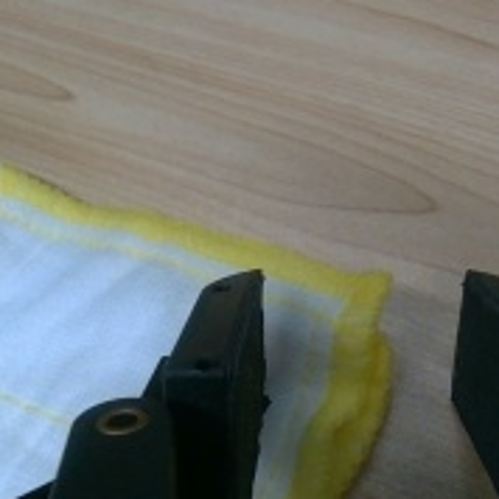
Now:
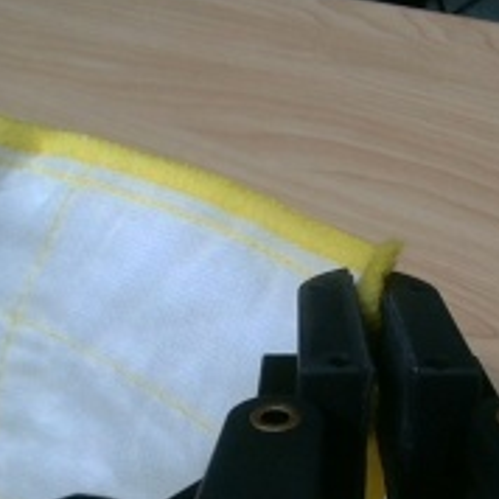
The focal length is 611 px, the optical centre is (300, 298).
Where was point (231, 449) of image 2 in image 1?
on the gripper
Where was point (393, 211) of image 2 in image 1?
[265, 26]
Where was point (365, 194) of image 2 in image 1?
[221, 4]
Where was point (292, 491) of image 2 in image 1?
on the gripper
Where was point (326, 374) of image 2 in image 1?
on the gripper
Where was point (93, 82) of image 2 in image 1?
out of view
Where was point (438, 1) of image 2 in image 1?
out of view
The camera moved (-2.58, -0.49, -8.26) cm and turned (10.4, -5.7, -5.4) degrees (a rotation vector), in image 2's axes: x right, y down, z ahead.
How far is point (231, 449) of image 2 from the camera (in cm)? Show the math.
Match in image 1: it moves with the camera, so can't triangulate
Depth ≈ 6.5 cm
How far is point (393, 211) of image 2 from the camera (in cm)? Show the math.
Match in image 1: (265, 26)
Lens distortion: small
With the camera's turn undone = (265, 26) rotated by (-10.4, 5.7, 5.4) degrees = (345, 151)
Shift in y = 151 - 211 = -60 px
Pixels from centre = 151 - 298 = -147 px
Depth = (focal length · move down - pixels from centre · move ahead) / shift = (611 · (-0.49) - (-147) · (-8.26)) / (-60) = (-299.39 - 1214.22) / (-60) = -1513.61 / (-60) = 25.2 cm
